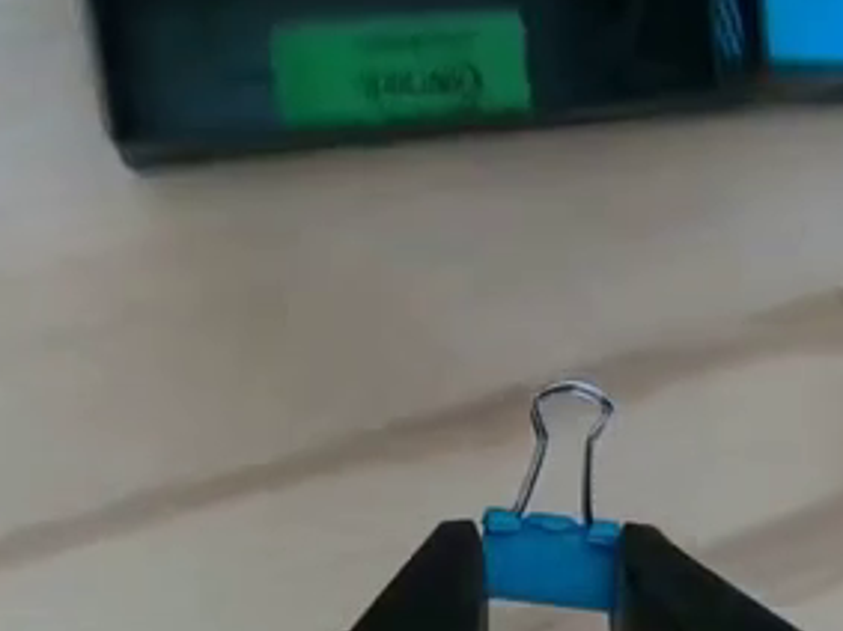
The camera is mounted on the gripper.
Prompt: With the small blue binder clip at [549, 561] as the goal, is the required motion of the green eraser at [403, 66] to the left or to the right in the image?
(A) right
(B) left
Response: A

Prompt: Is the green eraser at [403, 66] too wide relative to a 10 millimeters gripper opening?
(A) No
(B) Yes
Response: B

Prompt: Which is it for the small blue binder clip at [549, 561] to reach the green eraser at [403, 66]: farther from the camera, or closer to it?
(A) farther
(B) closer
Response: A

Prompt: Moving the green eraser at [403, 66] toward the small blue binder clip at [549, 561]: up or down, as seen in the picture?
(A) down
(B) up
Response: A

